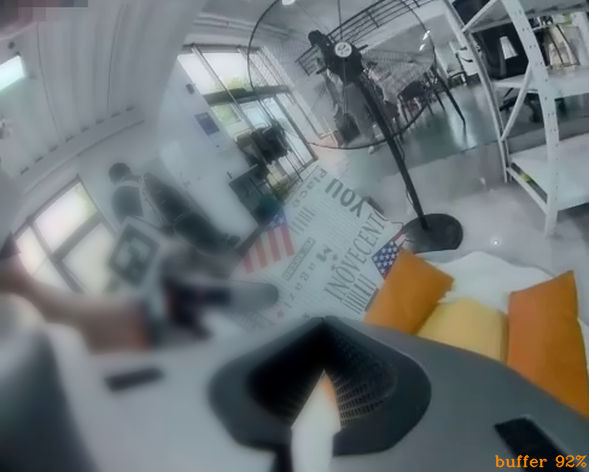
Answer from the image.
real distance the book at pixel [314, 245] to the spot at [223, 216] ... 2.47 m
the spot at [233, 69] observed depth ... 3.71 m
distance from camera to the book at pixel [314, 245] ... 0.23 m
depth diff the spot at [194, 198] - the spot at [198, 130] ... -0.47 m
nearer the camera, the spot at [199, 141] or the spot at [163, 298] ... the spot at [163, 298]
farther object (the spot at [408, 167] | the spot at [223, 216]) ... the spot at [223, 216]
